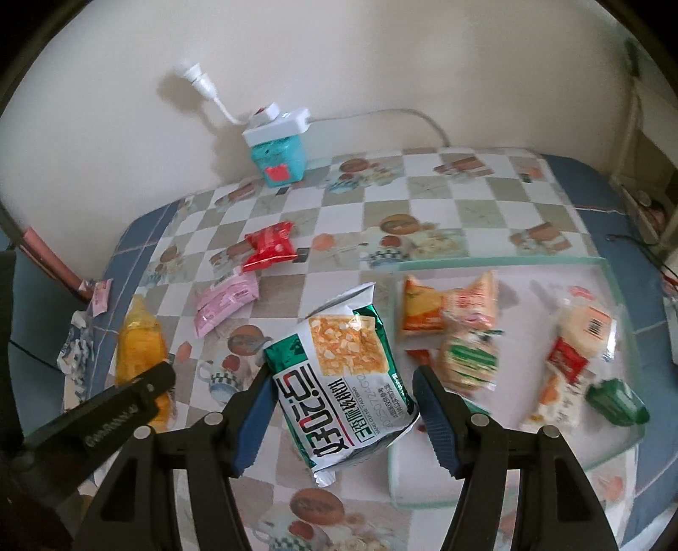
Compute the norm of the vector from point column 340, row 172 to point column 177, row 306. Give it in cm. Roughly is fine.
35 centimeters
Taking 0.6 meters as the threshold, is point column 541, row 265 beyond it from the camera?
no
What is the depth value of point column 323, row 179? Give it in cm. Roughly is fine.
42 centimeters
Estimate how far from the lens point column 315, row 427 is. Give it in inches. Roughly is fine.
4 inches
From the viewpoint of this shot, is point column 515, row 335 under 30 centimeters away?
yes
